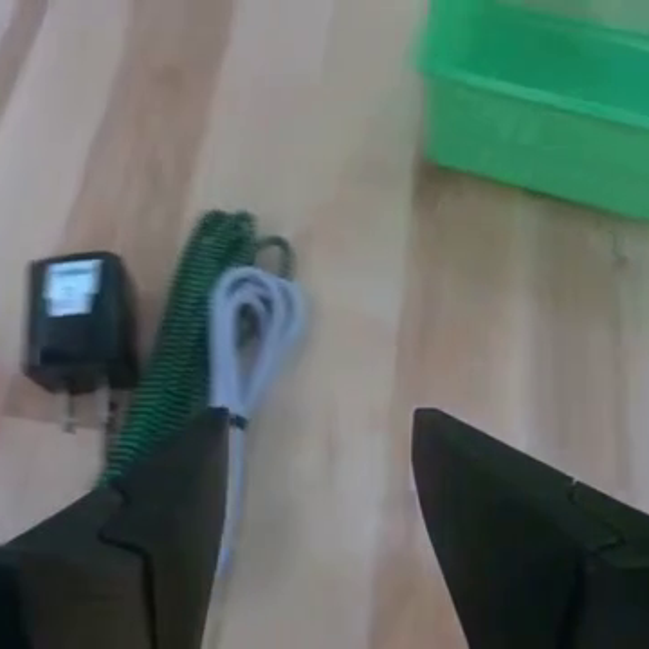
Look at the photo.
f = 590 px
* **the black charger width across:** 3.4 centimeters
